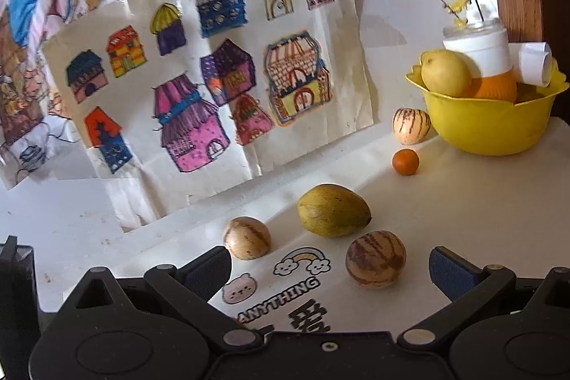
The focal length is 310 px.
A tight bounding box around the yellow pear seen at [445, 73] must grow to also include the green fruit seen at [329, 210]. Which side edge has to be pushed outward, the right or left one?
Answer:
left
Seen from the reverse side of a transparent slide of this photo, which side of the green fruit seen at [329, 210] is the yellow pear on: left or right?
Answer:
left
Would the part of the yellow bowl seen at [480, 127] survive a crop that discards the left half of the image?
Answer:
yes
